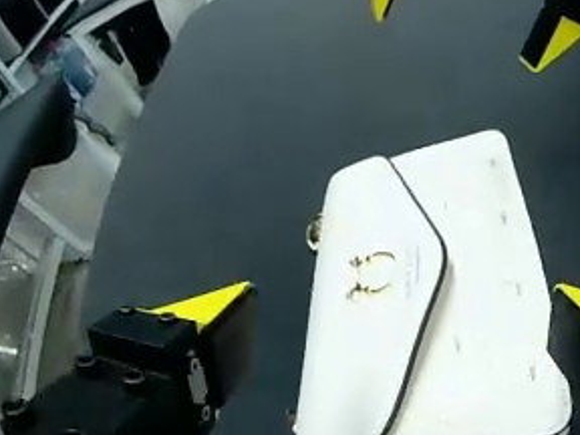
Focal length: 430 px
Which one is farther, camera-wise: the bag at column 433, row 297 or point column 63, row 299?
Point column 63, row 299

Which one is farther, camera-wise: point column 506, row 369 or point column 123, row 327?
Point column 506, row 369

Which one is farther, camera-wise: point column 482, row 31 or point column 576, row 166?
Point column 482, row 31

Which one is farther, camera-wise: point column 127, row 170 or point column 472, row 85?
Point column 127, row 170

